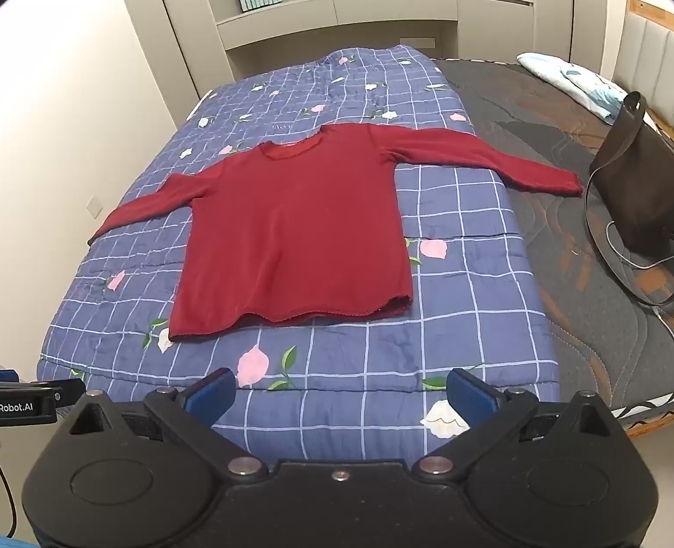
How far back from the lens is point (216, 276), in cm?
approx. 48.9 centimetres

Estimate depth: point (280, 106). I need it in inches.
approx. 37.2 inches

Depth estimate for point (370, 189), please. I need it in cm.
approx. 54.7 centimetres

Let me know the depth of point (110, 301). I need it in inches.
approx. 20.5 inches

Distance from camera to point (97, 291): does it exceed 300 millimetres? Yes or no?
yes

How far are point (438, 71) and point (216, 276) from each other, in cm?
approx. 96.5 centimetres

